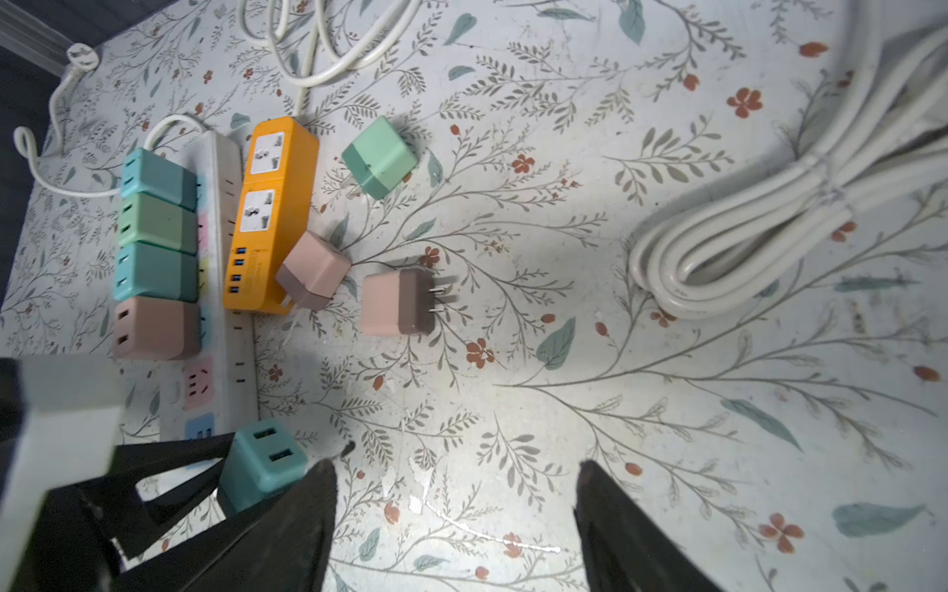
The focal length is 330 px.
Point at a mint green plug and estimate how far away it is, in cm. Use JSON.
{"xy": [378, 156], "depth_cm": 25.1}
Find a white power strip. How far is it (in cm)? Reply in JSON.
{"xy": [228, 169], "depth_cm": 33.2}
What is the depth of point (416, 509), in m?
0.219
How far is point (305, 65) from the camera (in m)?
0.335
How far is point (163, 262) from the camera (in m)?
0.272
